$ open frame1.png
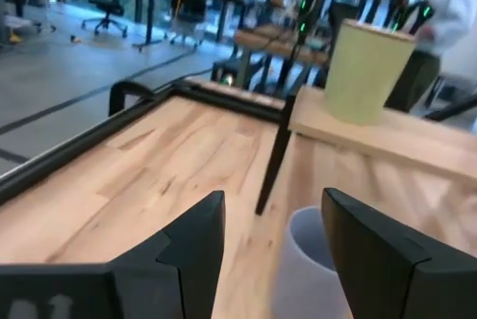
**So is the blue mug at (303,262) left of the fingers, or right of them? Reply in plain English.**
That's right.

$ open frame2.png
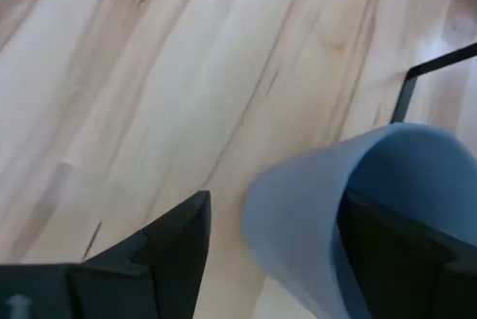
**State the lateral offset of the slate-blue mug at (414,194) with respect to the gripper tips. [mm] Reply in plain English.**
Estimate: 69 mm right.

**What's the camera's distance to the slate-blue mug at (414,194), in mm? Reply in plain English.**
Somewhere near 144 mm.

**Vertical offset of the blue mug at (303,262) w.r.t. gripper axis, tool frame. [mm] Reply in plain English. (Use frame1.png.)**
Should be 119 mm down.

